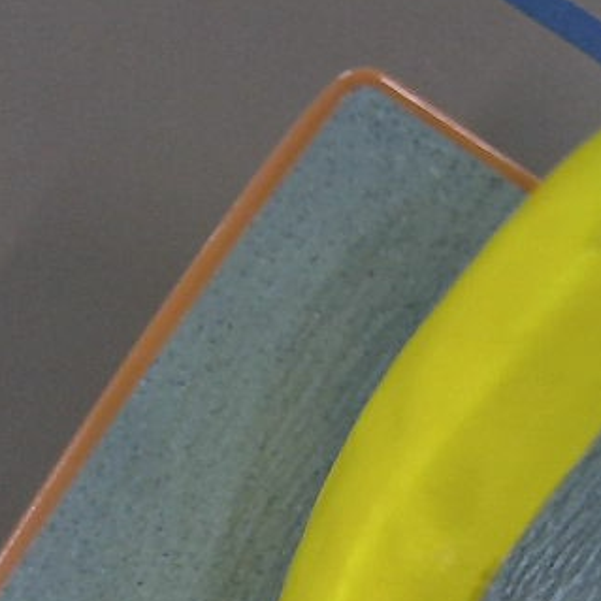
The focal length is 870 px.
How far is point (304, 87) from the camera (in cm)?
23.8
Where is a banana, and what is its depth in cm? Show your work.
Location: (596, 276)
Edges: (385, 379), (561, 480)
Size in pixels = √((561 − 385)² + (480 − 379)²) = 203 px
Real size ≈ 4.3 cm
Distance = focal length × real size ÷ size in pixels = 870 × 4.3 ÷ 203 = 18.4 cm
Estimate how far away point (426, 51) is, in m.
0.24
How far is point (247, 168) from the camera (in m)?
0.24
